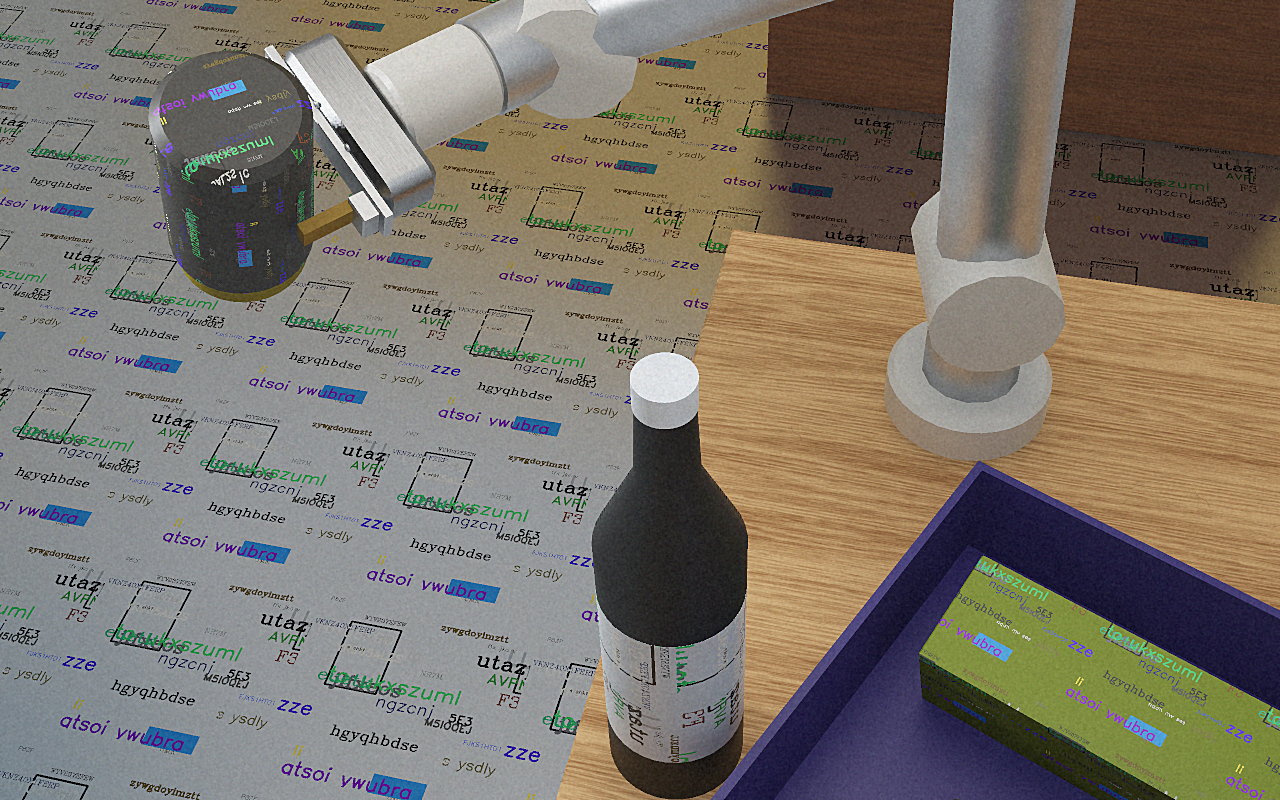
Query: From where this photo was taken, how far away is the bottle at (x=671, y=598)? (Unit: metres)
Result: 0.76
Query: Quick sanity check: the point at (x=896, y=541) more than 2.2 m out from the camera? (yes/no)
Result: no
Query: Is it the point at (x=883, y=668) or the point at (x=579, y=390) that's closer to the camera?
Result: point at (x=883, y=668)
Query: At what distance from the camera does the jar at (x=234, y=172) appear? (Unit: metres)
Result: 0.86
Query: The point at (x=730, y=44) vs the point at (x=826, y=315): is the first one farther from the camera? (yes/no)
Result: yes
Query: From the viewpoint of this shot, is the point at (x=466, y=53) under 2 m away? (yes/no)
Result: yes
